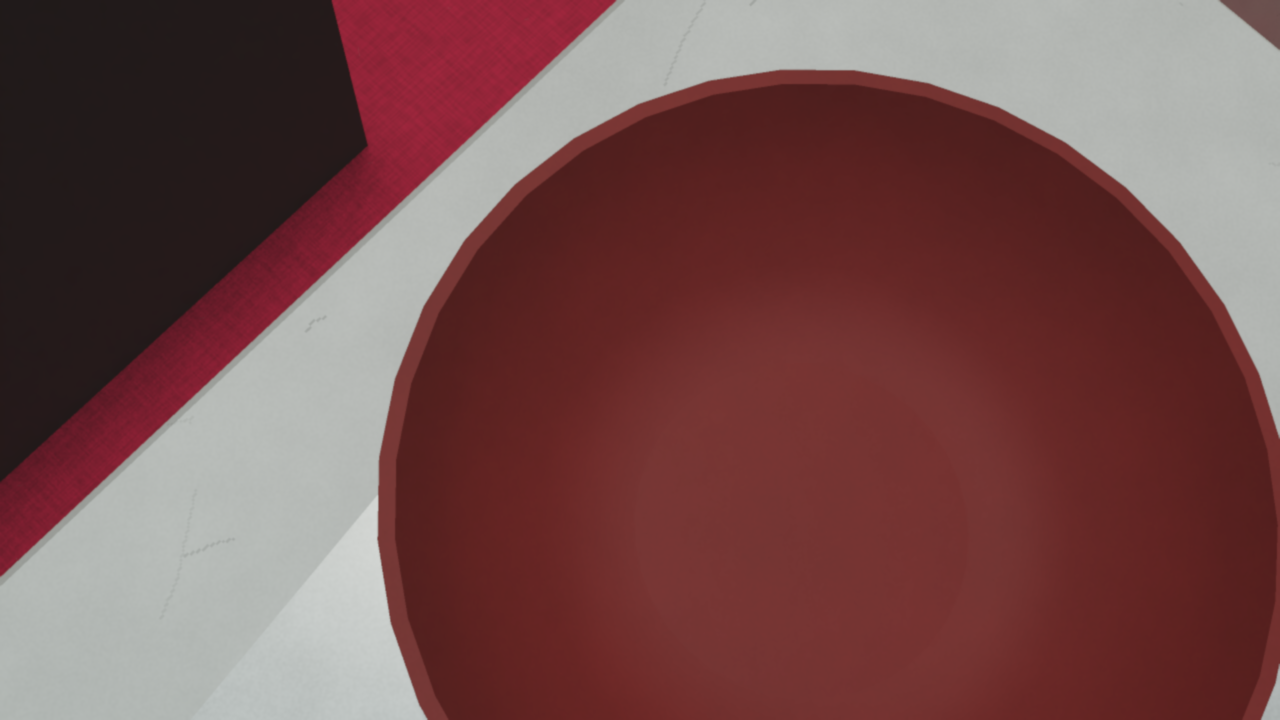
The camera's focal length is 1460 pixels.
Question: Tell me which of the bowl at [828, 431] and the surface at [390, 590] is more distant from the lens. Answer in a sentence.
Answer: Between the bowl at [828, 431] and the surface at [390, 590], the object deeper in the scene is the bowl at [828, 431].

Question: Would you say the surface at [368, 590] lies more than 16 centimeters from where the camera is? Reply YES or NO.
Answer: YES.

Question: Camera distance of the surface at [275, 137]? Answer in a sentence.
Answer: The distance from the camera to the surface at [275, 137] is 97.7 centimeters.

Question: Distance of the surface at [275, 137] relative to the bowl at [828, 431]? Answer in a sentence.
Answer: Taking depth into account, the bowl at [828, 431] and the surface at [275, 137] are 75.1 centimeters apart.

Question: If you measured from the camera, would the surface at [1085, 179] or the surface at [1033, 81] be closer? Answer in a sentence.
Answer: Of the two, the surface at [1085, 179] and the surface at [1033, 81], the one nearest the camera is the surface at [1085, 179].

